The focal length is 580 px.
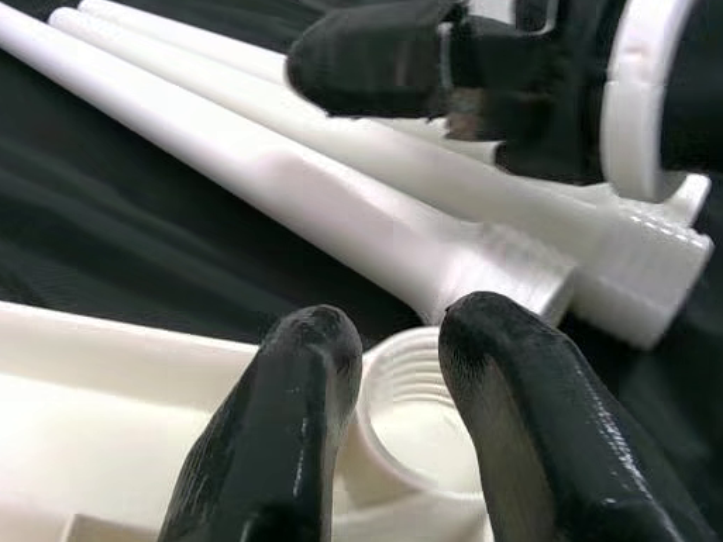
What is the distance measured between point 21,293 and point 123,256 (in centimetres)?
4.0

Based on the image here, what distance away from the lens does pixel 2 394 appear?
174mm

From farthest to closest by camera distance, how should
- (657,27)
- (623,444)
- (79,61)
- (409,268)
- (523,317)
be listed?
(79,61) > (409,268) > (657,27) > (523,317) > (623,444)

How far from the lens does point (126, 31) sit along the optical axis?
1.155 ft

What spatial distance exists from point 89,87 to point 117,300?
0.467 ft

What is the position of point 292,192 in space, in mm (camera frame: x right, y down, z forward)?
(-28, -32, 238)

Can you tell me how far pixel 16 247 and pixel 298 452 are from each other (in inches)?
8.95

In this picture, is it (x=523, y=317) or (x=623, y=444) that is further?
(x=523, y=317)

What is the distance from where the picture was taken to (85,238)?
24.2 cm

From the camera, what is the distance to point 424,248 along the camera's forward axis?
212 mm

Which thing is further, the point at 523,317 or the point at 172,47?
the point at 172,47

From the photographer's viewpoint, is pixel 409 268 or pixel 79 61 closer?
pixel 409 268

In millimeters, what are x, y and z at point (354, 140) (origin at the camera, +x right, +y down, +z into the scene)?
(-3, -57, 255)

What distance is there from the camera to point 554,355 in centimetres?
7.2

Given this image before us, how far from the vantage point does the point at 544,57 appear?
0.415 feet

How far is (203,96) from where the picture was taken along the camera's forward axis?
29.1cm

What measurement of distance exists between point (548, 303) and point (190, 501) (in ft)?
0.533

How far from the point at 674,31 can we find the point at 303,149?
0.156 metres

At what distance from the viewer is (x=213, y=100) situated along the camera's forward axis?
28.9 centimetres

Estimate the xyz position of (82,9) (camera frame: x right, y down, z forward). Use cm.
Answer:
(-19.3, -18.1, 39.8)

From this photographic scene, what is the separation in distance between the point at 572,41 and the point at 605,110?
0.63 inches

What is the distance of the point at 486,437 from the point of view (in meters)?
0.080

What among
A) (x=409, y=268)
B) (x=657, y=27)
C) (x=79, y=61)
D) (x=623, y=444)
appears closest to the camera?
(x=623, y=444)
